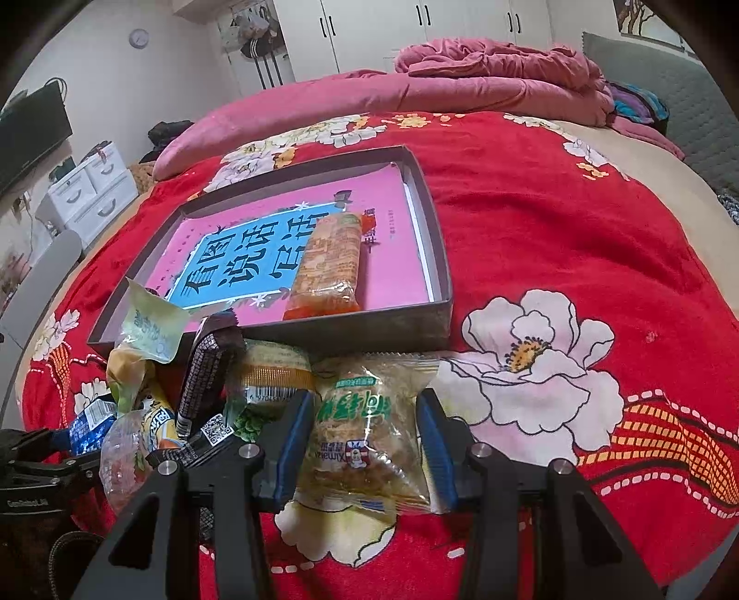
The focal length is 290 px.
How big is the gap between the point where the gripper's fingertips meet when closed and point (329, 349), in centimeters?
3.4

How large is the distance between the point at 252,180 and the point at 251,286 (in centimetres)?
17.4

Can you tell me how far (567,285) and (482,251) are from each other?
2.45 inches

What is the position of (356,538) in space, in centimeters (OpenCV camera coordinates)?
(-0.4, 8.5, 8.8)

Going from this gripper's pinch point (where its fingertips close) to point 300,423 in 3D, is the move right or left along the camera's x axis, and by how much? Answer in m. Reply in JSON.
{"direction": "left", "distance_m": 0.023}

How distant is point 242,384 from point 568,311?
0.165 meters

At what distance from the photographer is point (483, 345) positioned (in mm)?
134

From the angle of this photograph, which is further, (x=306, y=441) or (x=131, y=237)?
(x=131, y=237)

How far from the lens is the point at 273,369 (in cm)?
11.9

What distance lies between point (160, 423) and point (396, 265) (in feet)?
0.581

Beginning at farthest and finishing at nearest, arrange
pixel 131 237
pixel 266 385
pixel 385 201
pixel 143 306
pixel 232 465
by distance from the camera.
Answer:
pixel 131 237
pixel 385 201
pixel 143 306
pixel 266 385
pixel 232 465

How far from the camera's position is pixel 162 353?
5.28 inches

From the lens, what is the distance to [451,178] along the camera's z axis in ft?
0.794

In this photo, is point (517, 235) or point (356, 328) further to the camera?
point (517, 235)

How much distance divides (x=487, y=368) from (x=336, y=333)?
74 millimetres

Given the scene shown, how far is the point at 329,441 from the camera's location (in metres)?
0.097

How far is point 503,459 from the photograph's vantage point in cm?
6.8

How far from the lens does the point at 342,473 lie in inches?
3.60

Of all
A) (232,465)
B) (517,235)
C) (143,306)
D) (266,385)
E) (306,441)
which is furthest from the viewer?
(517,235)

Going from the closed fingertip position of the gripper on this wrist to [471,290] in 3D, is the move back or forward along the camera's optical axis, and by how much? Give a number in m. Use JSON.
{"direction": "forward", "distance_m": 0.026}

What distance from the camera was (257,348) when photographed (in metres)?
0.124

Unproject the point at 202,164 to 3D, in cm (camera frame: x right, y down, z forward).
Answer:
(-38.8, -37.9, 51.4)

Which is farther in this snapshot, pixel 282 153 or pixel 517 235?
pixel 282 153

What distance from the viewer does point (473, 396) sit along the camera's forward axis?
0.115 meters

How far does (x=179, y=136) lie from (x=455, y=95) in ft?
2.705

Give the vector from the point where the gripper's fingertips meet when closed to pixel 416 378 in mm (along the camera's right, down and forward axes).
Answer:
(21, -12, -4)

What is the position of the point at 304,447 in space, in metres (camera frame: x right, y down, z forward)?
(-0.021, 0.041, 0.087)
